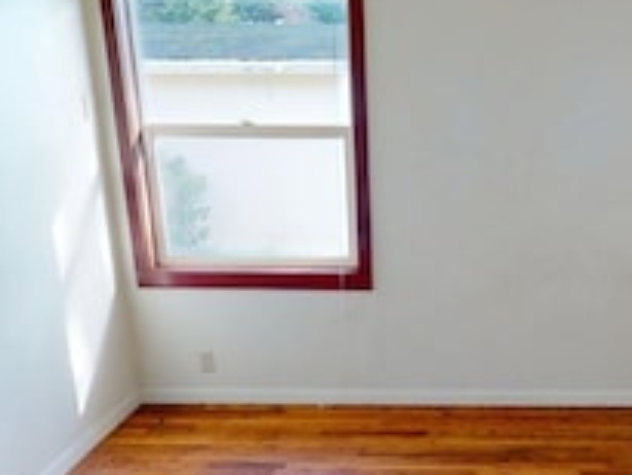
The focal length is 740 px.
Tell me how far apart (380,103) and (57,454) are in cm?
202

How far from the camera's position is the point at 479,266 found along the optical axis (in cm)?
351

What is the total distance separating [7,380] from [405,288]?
170cm

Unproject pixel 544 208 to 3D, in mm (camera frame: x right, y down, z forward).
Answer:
(1100, -132, 3402)

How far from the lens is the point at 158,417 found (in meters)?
3.75

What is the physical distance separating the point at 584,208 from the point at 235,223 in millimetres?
1679

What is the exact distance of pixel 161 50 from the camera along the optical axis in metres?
3.69

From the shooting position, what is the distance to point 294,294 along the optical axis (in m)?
3.71

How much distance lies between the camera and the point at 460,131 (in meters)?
3.41

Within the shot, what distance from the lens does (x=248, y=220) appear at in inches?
149

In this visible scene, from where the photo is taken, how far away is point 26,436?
3.01 meters

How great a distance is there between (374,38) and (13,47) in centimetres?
139

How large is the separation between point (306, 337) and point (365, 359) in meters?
0.31

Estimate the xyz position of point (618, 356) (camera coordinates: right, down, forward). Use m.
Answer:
(1.53, 0.59, 3.45)

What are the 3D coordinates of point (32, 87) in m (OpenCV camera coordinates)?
(-1.00, -0.52, 3.14)

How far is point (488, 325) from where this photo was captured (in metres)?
3.55

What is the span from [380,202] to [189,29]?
44.5 inches

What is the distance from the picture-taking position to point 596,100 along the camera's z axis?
3.27 m
